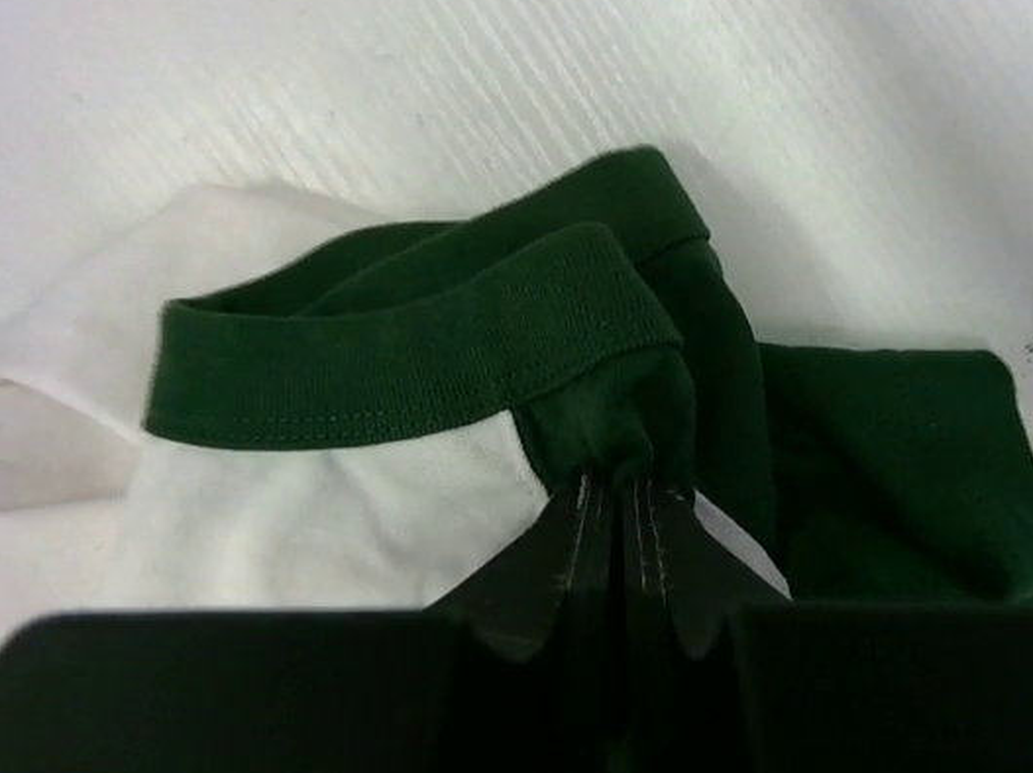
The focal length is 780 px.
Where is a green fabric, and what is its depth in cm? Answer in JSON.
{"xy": [580, 310], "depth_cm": 13.6}
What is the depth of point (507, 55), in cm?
18.2
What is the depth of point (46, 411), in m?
0.175
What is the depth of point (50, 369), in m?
0.168
